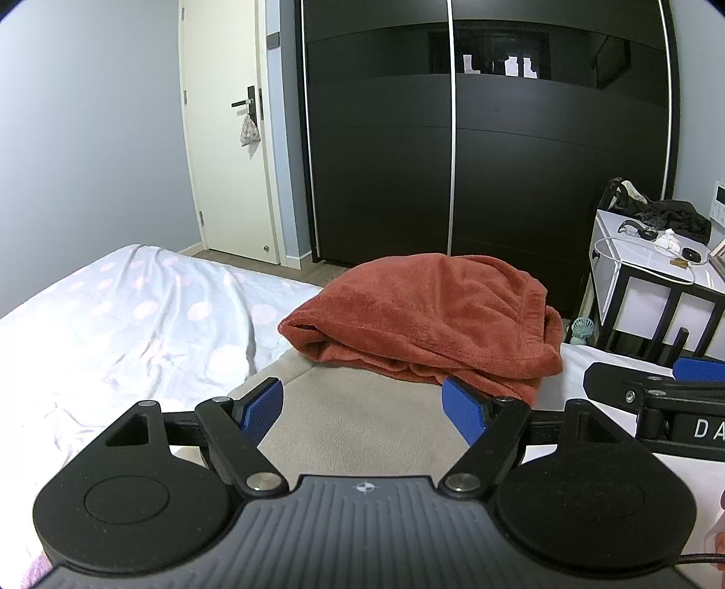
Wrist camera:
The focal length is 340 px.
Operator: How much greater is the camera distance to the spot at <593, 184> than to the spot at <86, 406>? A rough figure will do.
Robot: About 53 centimetres.
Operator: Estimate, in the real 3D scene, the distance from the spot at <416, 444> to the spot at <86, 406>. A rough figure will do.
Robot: About 53 centimetres.
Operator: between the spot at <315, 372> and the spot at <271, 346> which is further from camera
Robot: The spot at <271, 346>.
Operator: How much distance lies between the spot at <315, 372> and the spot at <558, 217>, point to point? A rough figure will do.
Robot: About 112 centimetres.
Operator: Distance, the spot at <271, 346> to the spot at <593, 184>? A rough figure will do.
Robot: About 116 centimetres.
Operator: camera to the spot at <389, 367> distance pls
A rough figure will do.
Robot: About 35 centimetres.
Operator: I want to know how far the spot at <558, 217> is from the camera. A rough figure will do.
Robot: About 107 centimetres.
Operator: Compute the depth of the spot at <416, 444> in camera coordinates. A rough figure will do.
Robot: About 28 centimetres.
